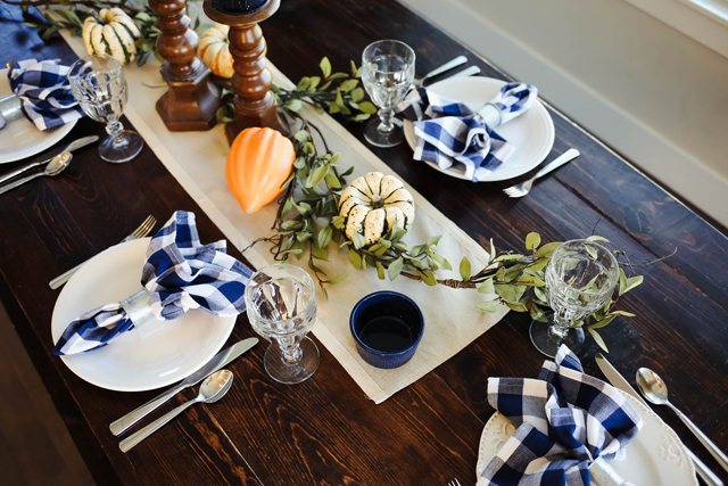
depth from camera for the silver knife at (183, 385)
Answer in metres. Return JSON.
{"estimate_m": 1.040}

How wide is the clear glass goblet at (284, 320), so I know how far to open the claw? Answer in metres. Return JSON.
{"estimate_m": 0.084}

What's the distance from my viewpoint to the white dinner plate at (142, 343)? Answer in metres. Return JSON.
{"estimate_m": 1.075}

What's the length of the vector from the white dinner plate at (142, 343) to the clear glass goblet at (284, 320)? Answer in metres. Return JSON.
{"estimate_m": 0.226}

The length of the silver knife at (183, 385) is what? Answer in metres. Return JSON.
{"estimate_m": 0.226}

